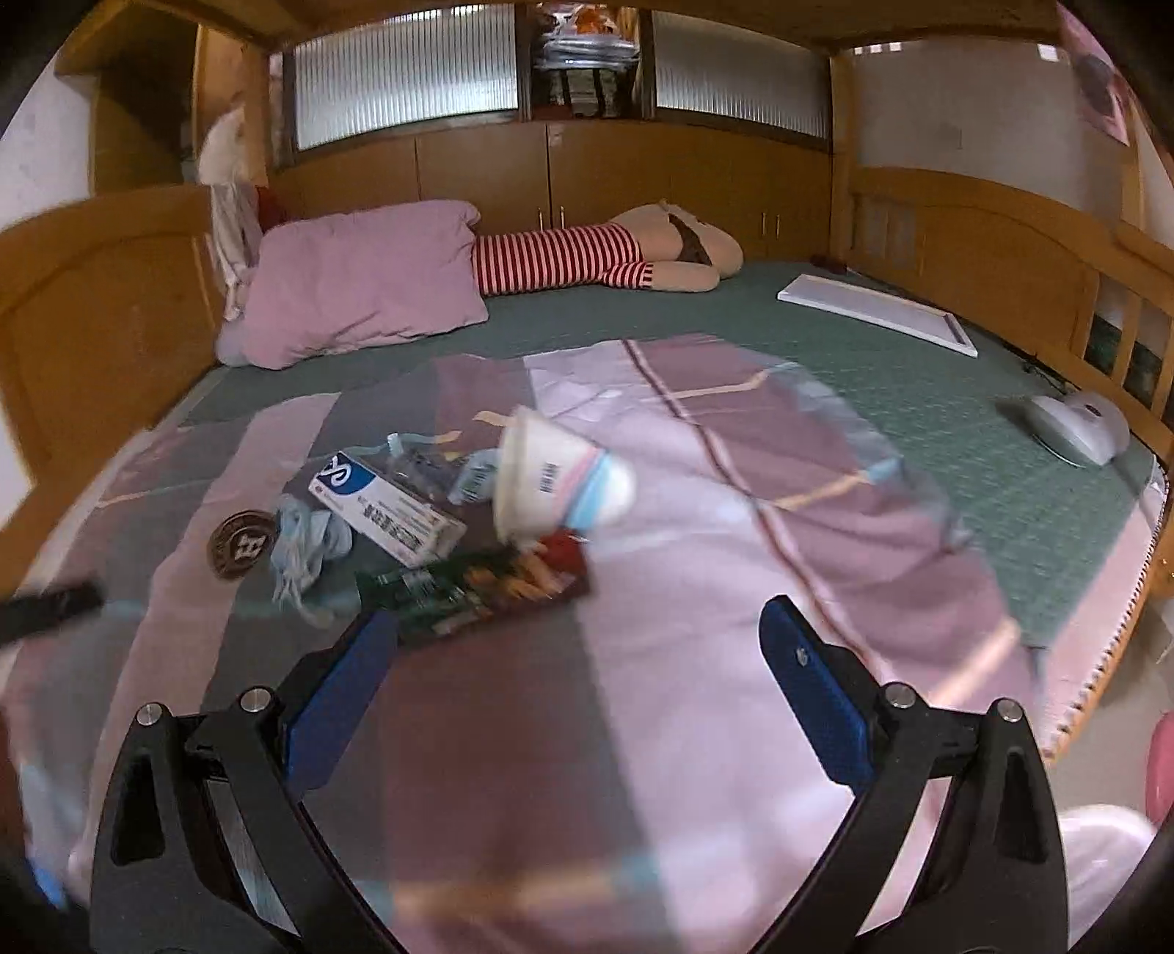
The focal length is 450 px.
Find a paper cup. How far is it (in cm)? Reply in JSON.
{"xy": [556, 481], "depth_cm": 28.7}
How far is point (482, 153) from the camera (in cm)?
104.7
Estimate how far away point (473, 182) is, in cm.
109.1
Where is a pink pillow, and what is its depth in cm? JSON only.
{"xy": [381, 276], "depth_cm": 74.5}
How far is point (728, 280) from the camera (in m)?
1.04
